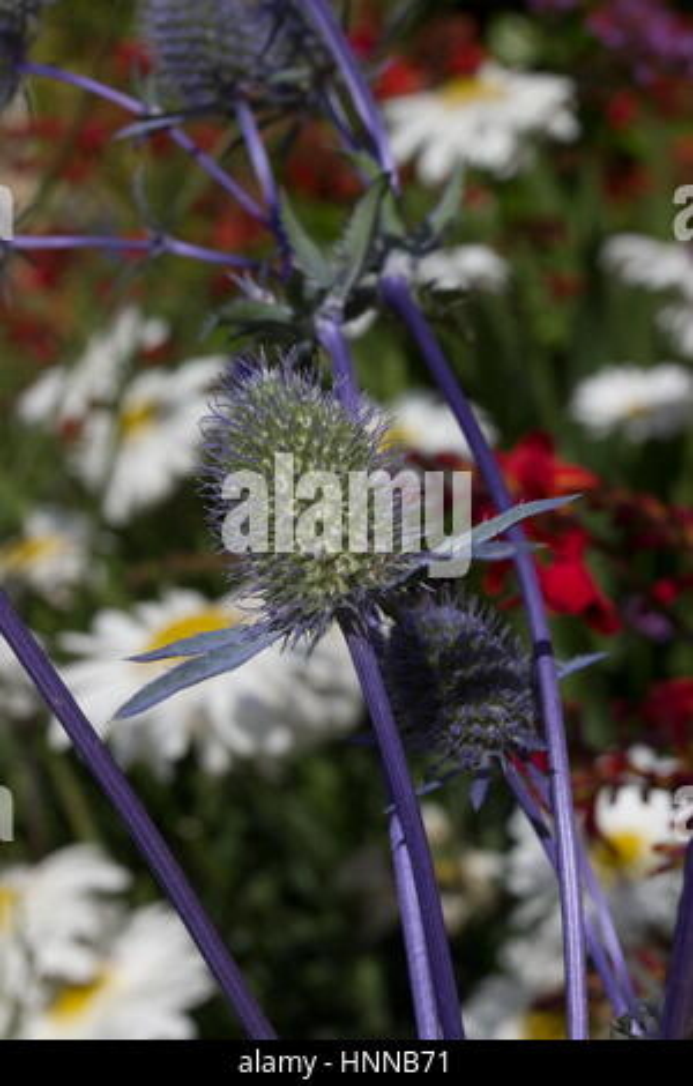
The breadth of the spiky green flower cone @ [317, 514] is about 22 millimetres.
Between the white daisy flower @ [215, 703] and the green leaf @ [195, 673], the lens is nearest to the green leaf.
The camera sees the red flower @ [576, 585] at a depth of 357 millimetres.
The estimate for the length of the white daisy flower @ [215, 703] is 71 millimetres.
